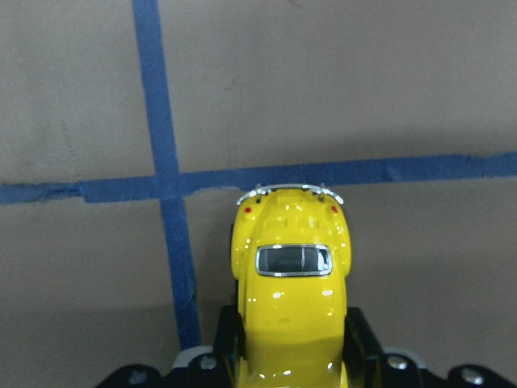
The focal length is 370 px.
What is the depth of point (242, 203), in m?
0.143
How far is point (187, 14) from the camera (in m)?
0.147
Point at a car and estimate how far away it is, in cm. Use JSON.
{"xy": [292, 248], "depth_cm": 12.9}
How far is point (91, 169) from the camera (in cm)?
16.0
